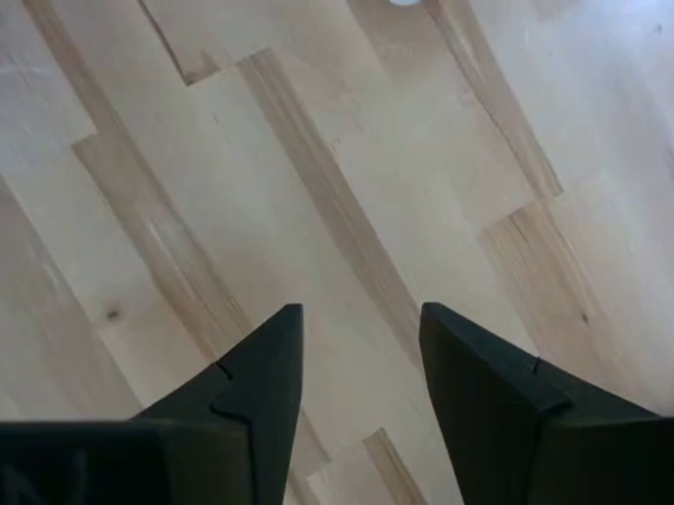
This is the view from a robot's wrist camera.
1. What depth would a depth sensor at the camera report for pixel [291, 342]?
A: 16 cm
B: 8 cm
B
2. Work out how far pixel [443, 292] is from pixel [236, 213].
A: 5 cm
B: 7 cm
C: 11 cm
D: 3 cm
C
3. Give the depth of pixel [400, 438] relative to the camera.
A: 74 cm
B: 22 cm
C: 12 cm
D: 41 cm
B
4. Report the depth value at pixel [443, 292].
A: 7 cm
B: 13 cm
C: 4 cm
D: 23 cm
D
